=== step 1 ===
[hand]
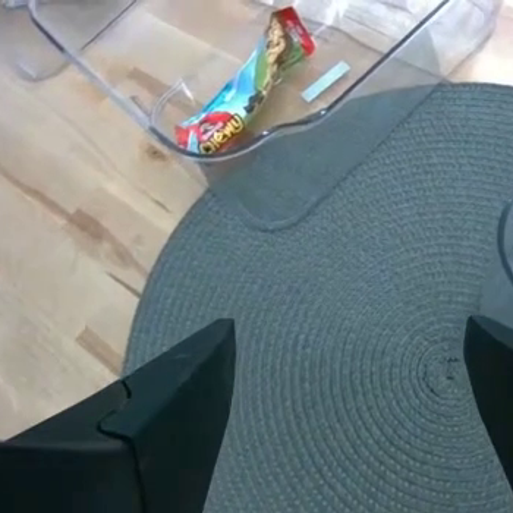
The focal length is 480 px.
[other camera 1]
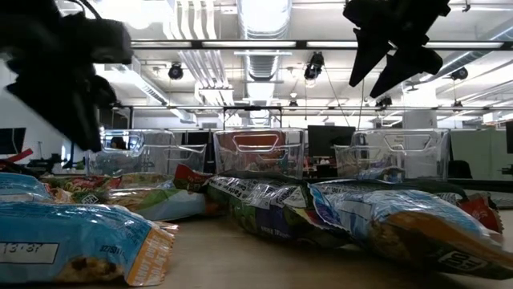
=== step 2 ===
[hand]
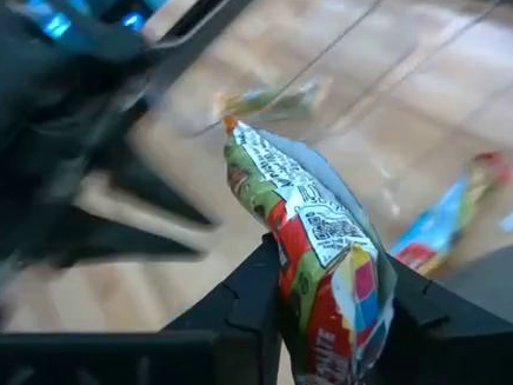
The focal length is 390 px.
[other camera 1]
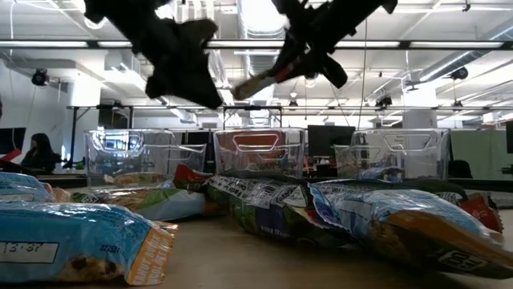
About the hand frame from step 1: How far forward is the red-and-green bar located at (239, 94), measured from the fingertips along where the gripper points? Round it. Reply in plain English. Roughly 23 centimetres ahead of the tips.
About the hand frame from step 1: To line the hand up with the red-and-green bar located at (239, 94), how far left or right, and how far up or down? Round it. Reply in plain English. I'd say 6 centimetres to the left and 5 centimetres up.
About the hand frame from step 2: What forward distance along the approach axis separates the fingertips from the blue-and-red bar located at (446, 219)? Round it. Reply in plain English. That'd be 15 centimetres.
